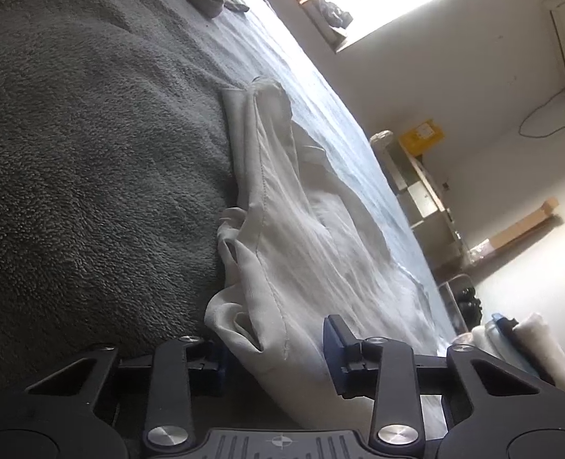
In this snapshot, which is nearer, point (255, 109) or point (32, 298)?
point (32, 298)

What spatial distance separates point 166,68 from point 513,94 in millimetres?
2944

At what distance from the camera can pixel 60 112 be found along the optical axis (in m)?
0.12

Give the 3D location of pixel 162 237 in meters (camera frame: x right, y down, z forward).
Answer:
(-0.043, 0.003, 0.136)

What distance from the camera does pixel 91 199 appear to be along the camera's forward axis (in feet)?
0.37

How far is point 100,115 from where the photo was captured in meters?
0.13

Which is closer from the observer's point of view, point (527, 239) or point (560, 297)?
point (560, 297)

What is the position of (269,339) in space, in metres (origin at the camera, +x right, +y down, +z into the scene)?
(-0.004, 0.035, 0.121)

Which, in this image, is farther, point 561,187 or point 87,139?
point 561,187

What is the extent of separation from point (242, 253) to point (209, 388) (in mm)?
66

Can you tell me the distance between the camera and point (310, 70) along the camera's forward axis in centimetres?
111.0

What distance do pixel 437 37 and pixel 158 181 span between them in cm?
252.4

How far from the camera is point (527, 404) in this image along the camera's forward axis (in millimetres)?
60

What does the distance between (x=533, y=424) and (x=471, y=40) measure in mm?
2714

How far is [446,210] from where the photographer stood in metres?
1.99

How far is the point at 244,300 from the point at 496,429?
100 mm

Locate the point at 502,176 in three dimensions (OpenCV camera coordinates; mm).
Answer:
(1515, -365, 2367)

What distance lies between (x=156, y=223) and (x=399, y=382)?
98 millimetres

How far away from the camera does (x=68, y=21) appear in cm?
13.8

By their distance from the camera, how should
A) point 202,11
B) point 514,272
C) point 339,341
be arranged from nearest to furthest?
point 339,341 → point 202,11 → point 514,272

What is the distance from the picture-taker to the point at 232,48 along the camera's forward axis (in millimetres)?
431

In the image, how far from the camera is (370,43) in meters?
2.14

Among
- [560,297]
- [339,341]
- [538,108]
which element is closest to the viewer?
[339,341]
